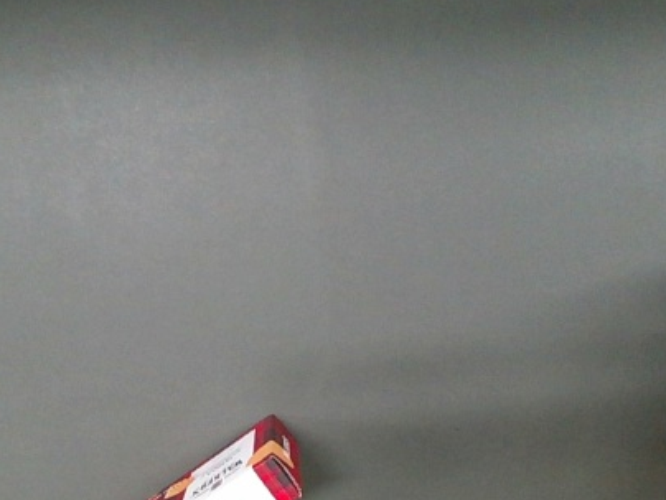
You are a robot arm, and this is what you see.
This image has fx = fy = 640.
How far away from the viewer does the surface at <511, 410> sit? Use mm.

570 mm

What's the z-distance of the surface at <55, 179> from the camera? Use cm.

52.6 cm

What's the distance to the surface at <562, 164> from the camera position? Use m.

0.566 m

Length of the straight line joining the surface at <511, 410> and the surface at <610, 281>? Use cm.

13.9 cm

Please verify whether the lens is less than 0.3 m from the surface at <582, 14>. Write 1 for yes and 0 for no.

0

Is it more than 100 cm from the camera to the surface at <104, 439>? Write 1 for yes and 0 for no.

0

